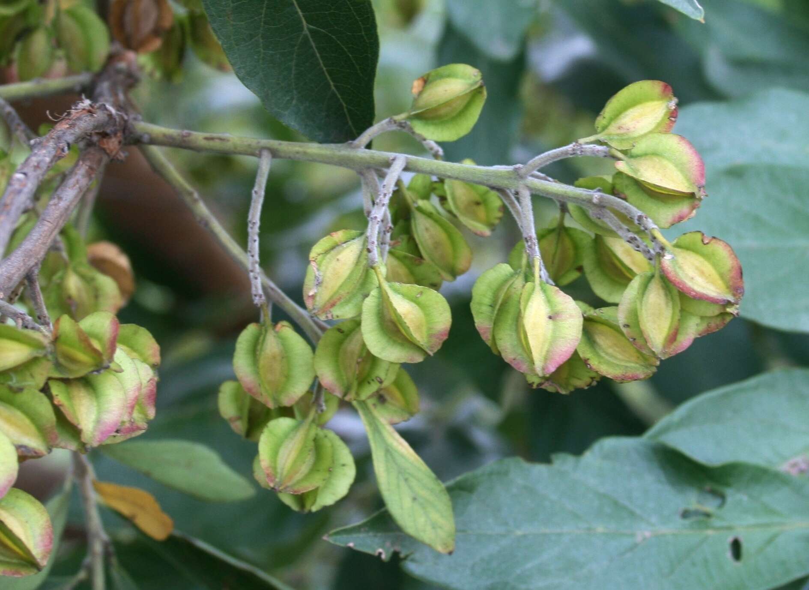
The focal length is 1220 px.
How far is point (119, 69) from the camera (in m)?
0.31
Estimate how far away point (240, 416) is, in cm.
25.6
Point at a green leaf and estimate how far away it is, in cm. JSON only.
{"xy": [408, 486], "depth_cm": 24.3}
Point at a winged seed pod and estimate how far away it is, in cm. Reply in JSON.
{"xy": [536, 327], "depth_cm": 22.3}
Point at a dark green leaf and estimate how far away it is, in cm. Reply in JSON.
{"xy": [183, 468], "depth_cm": 31.0}
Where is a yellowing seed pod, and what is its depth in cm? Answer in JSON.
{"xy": [404, 321], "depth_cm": 22.4}
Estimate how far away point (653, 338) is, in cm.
22.3
